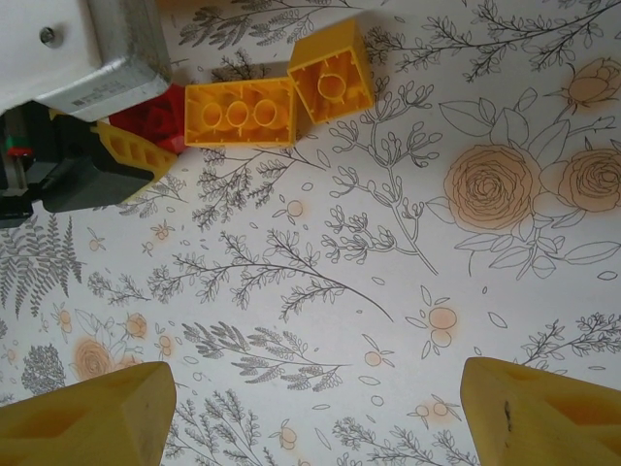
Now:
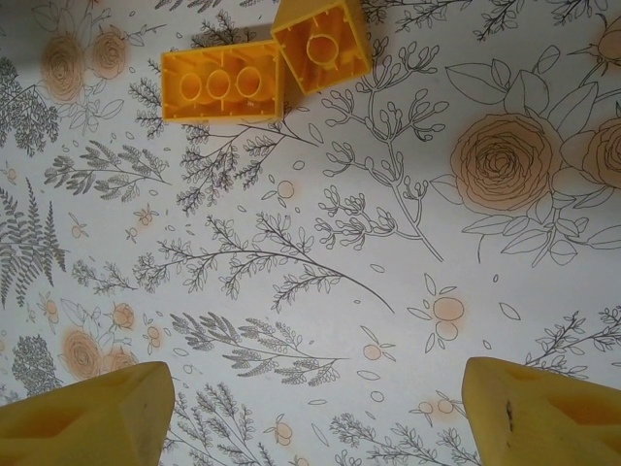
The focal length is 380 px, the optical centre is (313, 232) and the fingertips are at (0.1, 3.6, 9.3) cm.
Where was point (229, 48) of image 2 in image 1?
[248, 82]
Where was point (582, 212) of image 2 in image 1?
[559, 231]
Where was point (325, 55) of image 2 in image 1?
[334, 91]
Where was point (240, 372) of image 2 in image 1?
[247, 379]
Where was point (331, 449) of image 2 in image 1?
[333, 452]
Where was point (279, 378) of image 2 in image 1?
[285, 384]
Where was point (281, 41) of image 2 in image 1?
[296, 78]
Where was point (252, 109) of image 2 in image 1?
[267, 136]
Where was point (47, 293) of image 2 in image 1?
[61, 304]
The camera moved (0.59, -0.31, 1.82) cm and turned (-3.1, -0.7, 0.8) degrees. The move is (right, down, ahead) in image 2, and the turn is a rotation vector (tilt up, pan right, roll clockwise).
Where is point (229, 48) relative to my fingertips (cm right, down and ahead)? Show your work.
In image 1: (248, 82)
Lens distortion: small
Corrected for the turn = (248, 82) rotated by (3.1, 0.7, -0.8) degrees = (249, 59)
Disparity in x = 249 − 229 = 20 px
Pixels from centre = 249 − 313 = -64 px
Depth = (focal length × move right − pixels from centre × move ahead) / disparity = (380 × 0.59 − (-64) × 1.82) / 20 = (224.2 − (-116.48)) / 20 = 340.68 / 20 = 17.0 cm
Right of the camera = (x − centre x) × depth / focal length = (229 − 313) × 17.0 / 380 = -3.8 cm
Down from the camera = (y − centre y) × depth / focal length = (48 − 232) × 17.0 / 380 = -8.2 cm
From the fingertips = (right, down, depth) − fingertips = (-3.8, -8.2, 17.0) − (0.1, 3.6, 9.3) = (-3.9, -11.8, 7.7) cm
Between the fingers? no
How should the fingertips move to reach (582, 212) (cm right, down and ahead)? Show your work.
In image 1: (559, 231)
Lens distortion: small
Corrected for the turn = (559, 231) rotated by (3.1, 0.7, -0.8) degrees = (566, 207)
Disparity in x = 566 − 582 = -16 px
Pixels from centre = 566 − 313 = 253 px
Depth = (focal length × move right − pixels from centre × move ahead) / disparity = (380 × 0.59 − 253 × 1.82) / (-16) = (224.2 − 460.46) / (-16) = -236.26 / (-16) = 14.8 cm
Right of the camera = (x − centre x) × depth / focal length = (582 − 313) × 14.8 / 380 = 10.5 cm
Down from the camera = (y − centre y) × depth / focal length = (212 − 232) × 14.8 / 380 = -0.8 cm
From the fingertips = (right, down, depth) − fingertips = (10.5, -0.8, 14.8) − (0.1, 3.6, 9.3) = (10.4, -4.4, 5.5) cm
Between the fingers? no
